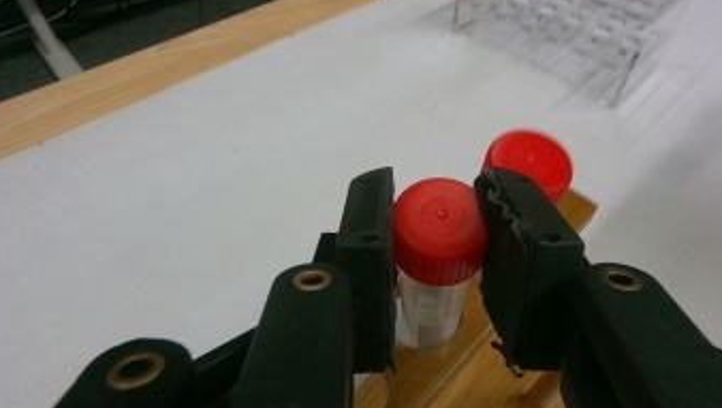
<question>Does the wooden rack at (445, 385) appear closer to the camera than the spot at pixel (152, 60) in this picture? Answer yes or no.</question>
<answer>yes</answer>
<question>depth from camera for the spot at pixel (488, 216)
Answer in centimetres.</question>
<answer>8.5 cm</answer>
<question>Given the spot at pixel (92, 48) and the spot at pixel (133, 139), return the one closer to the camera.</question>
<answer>the spot at pixel (133, 139)</answer>
